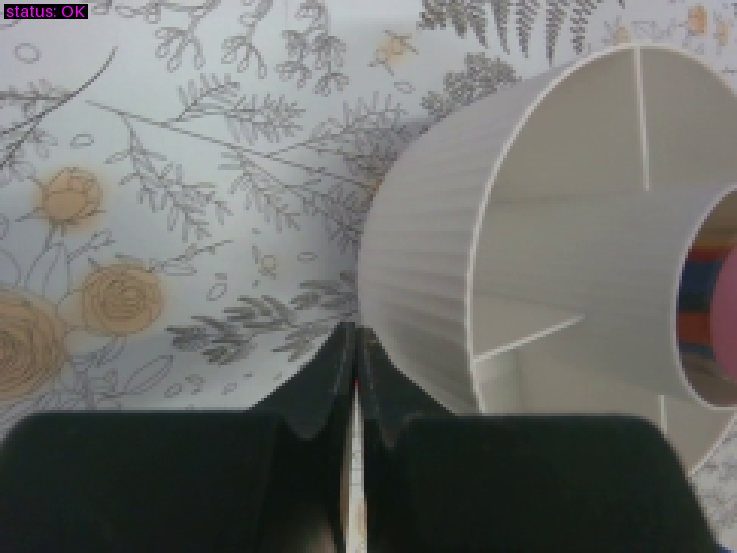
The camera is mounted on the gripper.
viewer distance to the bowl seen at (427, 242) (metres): 0.128
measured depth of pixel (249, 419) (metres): 0.034
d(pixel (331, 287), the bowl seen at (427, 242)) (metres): 0.080
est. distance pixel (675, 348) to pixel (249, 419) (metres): 0.142
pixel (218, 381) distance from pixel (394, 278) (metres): 0.091
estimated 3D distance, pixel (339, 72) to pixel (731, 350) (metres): 0.173
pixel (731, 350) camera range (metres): 0.134
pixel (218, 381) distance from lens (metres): 0.184
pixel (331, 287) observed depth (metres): 0.200
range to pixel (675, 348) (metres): 0.132
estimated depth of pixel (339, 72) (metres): 0.192
